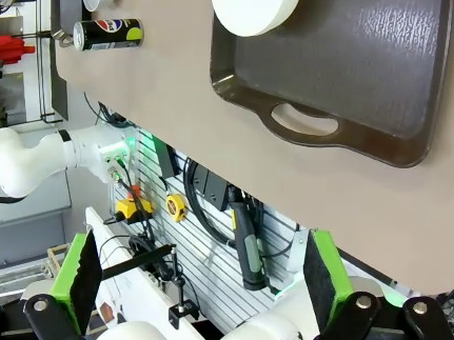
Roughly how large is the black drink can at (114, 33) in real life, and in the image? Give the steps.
Physical span ≈ 12.1 cm
Opposite edges: (74, 36), (143, 32)
Span in pixels = √((143 - 74)² + (36 - 32)²) = 69 px
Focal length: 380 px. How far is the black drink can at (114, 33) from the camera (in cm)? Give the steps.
Depth = focal length · physical span / span in pixels = 380 · 12.1 / 69 = 66.6 cm
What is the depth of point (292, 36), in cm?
39.2
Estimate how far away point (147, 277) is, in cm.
108.2
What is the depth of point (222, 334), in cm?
94.0
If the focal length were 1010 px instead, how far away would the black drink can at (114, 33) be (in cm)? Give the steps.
Depth = focal length · physical span / span in pixels = 1010 · 12.1 / 69 = 177.1 cm
